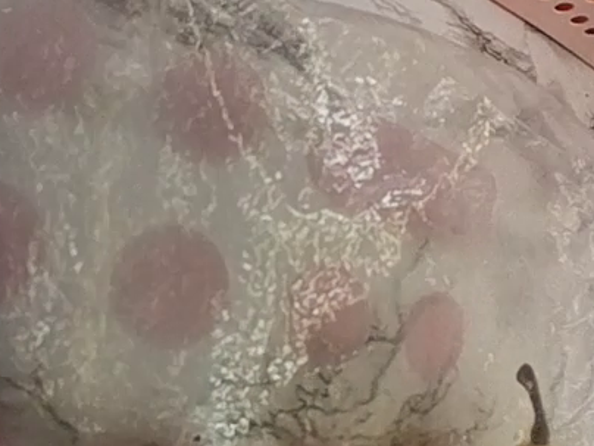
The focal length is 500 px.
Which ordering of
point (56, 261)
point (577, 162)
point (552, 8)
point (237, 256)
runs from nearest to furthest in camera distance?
point (56, 261)
point (237, 256)
point (552, 8)
point (577, 162)

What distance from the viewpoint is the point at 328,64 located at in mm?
132

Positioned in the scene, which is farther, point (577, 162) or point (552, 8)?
point (577, 162)

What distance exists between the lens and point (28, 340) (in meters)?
0.083

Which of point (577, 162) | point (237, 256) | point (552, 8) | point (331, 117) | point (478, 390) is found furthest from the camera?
point (577, 162)

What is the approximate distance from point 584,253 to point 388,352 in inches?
5.21

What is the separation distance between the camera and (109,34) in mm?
100

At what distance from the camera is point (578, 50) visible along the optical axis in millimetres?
217

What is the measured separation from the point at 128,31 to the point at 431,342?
0.116m

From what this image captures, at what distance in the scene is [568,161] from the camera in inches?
8.05

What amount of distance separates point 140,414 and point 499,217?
133 millimetres

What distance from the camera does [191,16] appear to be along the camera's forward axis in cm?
11.1

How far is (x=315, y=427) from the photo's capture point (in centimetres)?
11.6

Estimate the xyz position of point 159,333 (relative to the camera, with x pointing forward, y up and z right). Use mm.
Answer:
(98, -23, -28)

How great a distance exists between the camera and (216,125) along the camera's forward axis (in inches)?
4.38

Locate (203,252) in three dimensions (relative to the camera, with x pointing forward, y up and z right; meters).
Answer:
(0.106, -0.006, -0.020)

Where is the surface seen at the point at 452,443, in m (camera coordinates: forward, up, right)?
(0.142, -0.068, 0.051)

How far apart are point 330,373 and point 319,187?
46mm

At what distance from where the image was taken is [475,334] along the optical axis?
5.99 inches

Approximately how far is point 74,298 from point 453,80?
137 mm

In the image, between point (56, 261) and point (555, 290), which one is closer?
point (56, 261)

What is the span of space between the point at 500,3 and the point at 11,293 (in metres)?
0.204
